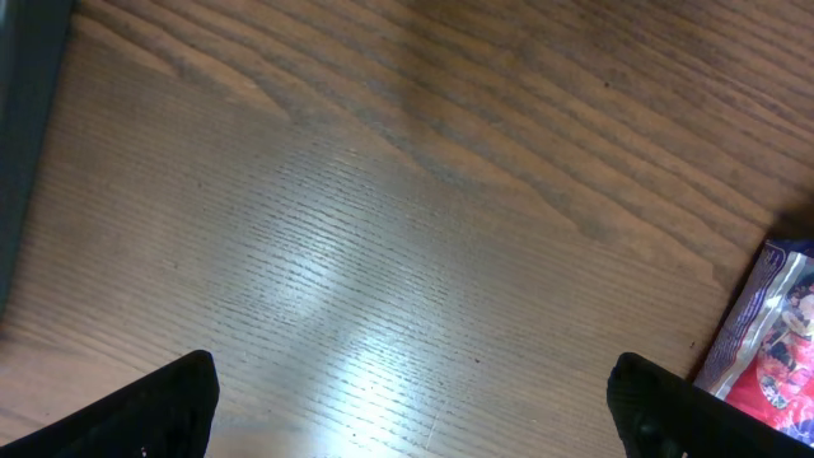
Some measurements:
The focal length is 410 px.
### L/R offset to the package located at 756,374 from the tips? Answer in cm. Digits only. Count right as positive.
18.3

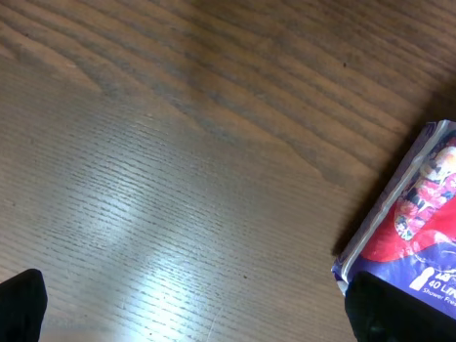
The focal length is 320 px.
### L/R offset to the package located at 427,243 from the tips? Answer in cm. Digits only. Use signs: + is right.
13.2

